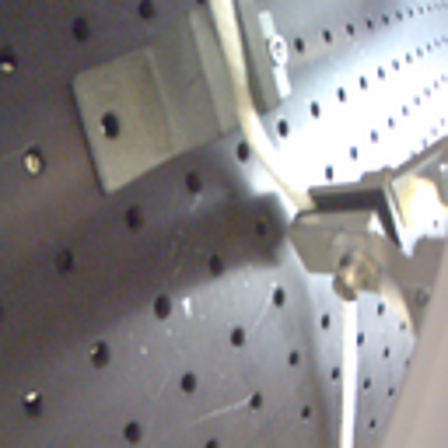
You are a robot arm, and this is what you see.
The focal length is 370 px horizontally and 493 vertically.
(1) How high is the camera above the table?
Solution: 112 millimetres
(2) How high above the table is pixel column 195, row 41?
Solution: 28 millimetres
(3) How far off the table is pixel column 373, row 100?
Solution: 0 millimetres
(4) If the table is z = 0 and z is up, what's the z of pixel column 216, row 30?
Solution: 29 millimetres
